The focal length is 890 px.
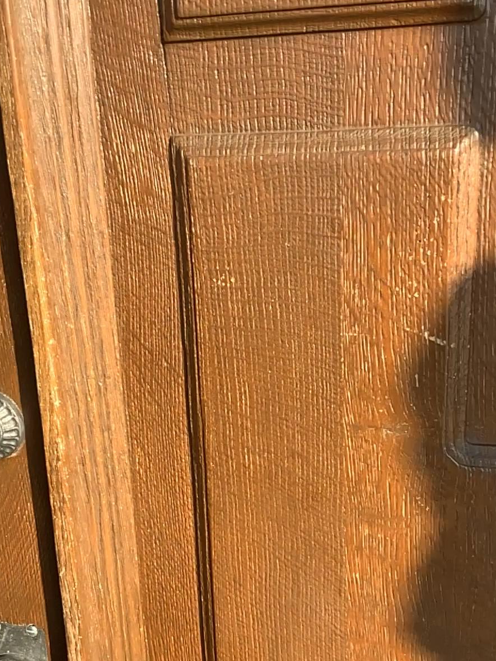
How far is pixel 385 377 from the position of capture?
2.02 feet

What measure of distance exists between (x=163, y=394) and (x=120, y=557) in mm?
157

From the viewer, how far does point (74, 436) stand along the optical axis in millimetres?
693

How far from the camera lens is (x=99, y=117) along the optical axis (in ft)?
2.09

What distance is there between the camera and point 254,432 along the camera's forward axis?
0.66 metres

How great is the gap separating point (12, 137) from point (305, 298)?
0.76 ft

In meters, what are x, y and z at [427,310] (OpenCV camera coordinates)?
(0.12, -0.01, 0.60)

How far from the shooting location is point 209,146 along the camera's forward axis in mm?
618

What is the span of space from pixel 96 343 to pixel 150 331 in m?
0.05

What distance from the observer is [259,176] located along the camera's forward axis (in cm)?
61

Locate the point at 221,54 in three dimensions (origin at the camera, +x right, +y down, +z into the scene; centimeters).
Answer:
(-2, -18, 61)

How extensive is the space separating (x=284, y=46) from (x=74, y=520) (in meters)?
0.39

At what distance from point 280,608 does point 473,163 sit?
1.19ft

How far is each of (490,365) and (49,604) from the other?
0.42m

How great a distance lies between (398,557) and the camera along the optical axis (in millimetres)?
651

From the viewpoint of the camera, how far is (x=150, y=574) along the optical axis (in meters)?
0.74

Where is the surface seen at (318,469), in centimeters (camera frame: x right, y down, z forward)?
(5, 10, 65)

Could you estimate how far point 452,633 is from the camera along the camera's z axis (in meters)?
0.65
